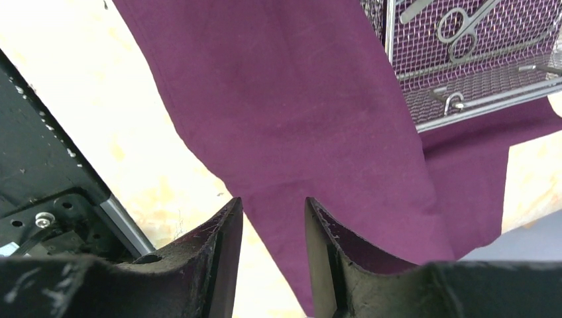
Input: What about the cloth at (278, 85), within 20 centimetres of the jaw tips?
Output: Yes.
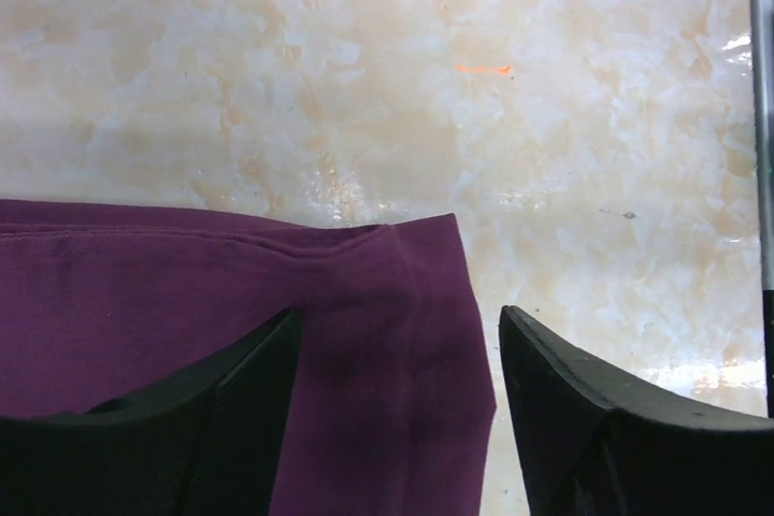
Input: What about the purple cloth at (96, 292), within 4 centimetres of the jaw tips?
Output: No.
